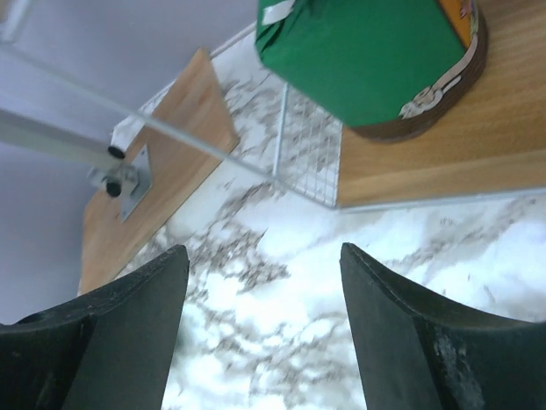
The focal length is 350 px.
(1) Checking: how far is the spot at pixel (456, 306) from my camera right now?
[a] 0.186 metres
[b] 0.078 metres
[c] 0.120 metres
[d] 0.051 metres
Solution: b
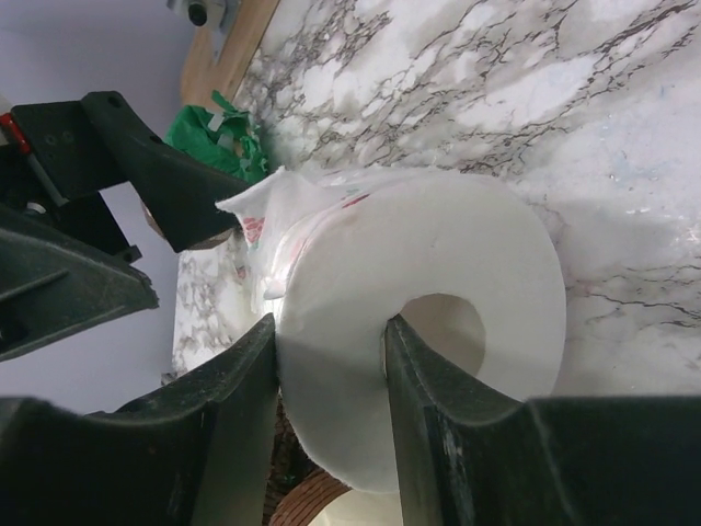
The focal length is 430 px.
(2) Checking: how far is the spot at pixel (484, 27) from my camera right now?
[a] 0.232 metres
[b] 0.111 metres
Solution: a
